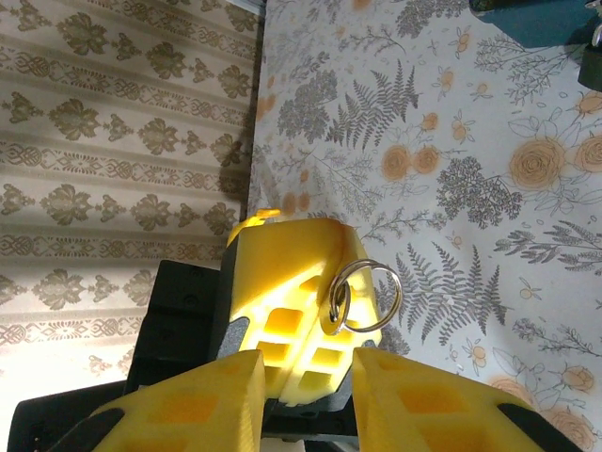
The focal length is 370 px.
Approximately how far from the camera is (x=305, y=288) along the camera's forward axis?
107 mm

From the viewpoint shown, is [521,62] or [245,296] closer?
[245,296]

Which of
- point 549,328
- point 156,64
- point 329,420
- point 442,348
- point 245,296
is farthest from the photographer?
point 156,64

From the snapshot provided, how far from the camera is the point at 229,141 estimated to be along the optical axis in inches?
30.00

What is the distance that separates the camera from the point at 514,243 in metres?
0.30

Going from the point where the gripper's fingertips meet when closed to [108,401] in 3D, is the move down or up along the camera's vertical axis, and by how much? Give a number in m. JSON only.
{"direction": "down", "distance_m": 0.054}

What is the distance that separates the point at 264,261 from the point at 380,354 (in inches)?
1.76

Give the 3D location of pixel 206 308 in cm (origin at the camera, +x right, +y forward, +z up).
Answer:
(-4.3, 16.1, -3.6)

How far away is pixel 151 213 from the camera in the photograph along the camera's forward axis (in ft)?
2.24

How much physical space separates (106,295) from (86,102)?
0.33 m

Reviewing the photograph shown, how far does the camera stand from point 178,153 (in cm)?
70.5

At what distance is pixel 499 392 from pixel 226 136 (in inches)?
29.51

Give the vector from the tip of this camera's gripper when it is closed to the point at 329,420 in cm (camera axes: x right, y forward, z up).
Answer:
(0.9, 5.2, -4.2)

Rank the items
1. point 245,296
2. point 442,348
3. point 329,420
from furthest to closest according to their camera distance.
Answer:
point 442,348 > point 329,420 > point 245,296

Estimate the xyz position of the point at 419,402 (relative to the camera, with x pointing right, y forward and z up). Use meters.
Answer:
(0.023, 0.072, -0.035)

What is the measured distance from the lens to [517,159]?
0.997 feet

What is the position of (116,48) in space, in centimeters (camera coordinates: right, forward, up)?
(-32.7, 63.3, 30.9)

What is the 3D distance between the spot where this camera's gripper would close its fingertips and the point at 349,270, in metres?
0.03

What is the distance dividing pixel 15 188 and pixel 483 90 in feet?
2.16

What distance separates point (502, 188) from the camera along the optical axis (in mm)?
313

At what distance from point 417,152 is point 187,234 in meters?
0.49

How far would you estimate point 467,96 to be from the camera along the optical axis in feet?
1.13

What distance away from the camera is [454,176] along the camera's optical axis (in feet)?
1.15

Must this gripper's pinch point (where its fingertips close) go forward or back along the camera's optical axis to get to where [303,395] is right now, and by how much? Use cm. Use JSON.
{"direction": "forward", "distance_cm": 3.5}

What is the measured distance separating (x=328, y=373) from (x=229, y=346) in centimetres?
3.7

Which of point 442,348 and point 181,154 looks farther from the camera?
point 181,154

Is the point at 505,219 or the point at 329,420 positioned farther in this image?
the point at 505,219
